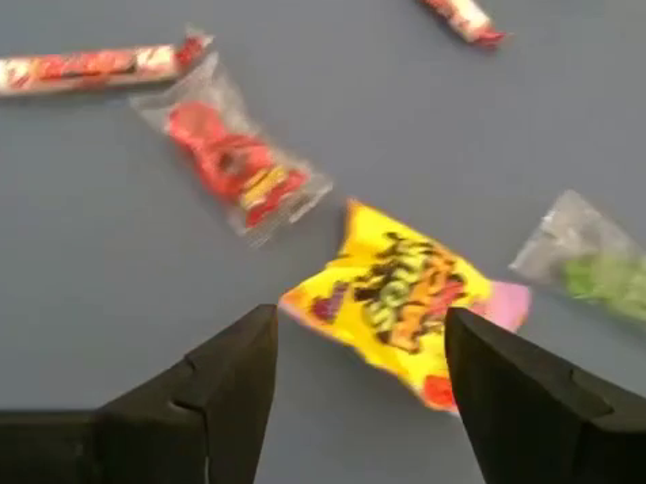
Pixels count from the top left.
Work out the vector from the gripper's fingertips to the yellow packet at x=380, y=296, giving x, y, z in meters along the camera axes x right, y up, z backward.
(0.007, 0.003, -0.030)
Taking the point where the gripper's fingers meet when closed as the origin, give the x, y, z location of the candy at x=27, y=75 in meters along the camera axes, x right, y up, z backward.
(-0.115, 0.079, -0.044)
